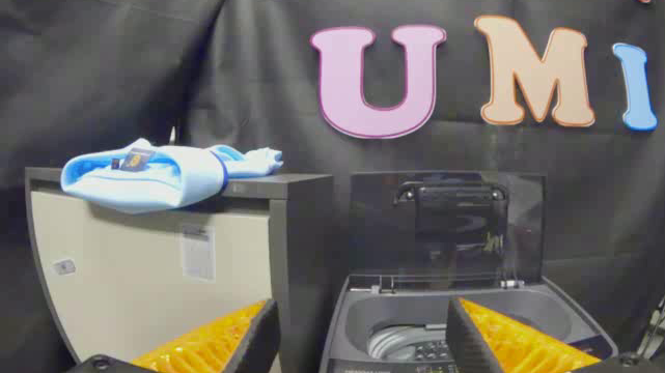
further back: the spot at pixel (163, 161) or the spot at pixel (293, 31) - The spot at pixel (293, 31)
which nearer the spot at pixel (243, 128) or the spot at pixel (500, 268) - The spot at pixel (500, 268)
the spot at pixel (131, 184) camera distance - 23.9 cm
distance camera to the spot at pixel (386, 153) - 74.3 cm
